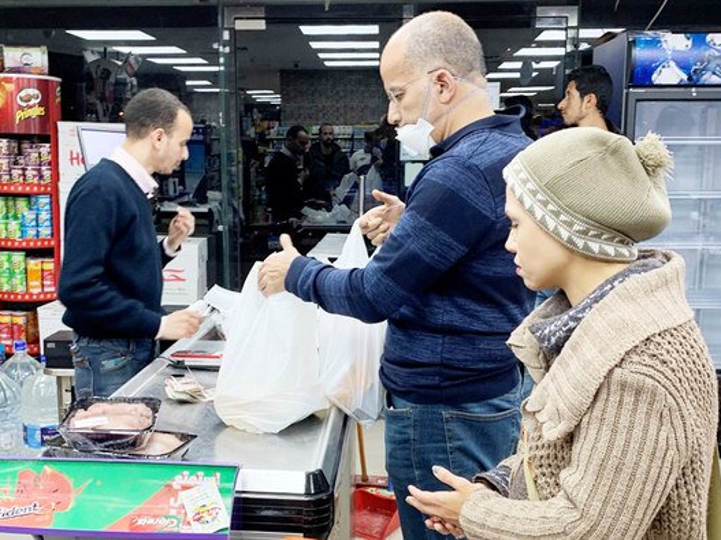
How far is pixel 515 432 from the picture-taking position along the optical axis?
6.85 ft

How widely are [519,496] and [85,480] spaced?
848 mm

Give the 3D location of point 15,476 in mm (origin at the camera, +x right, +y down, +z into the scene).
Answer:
(-697, 418, 1604)

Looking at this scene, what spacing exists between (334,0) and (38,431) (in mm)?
4238

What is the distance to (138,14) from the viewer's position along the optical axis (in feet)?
20.0

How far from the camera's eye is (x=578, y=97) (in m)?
4.46

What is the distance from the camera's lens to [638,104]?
5.01 m

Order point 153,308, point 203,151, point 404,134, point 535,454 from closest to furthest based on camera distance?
point 535,454 → point 404,134 → point 153,308 → point 203,151

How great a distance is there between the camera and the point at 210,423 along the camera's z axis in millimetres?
2101

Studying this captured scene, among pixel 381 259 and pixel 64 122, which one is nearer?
pixel 381 259

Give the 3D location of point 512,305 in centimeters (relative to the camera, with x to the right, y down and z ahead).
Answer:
(36, 9, 196)

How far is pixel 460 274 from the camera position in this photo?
6.16 ft

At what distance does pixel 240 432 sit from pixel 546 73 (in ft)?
15.9

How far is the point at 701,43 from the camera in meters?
4.65

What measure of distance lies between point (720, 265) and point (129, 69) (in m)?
4.47

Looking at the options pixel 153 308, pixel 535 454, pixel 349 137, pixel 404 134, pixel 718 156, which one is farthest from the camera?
pixel 349 137

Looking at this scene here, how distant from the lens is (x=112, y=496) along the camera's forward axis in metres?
1.57

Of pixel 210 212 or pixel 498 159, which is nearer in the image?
pixel 498 159

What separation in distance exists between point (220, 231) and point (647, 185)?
521cm

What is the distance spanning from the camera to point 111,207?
8.81 feet

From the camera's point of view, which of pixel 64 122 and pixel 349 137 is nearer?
pixel 64 122

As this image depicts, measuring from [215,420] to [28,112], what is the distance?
380cm

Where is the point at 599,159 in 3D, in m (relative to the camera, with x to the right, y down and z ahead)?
(0.37, -0.17, 1.25)
